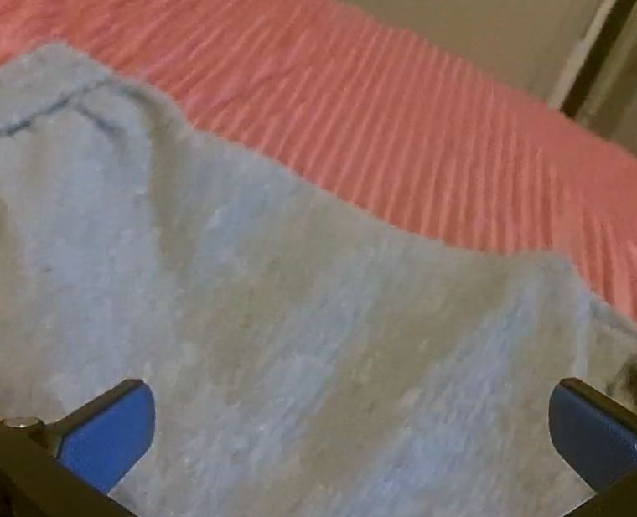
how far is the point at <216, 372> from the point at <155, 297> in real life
4.4 cm
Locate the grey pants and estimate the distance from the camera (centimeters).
<222, 283>, 28.3 cm
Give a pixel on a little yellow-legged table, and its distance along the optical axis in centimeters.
not in frame
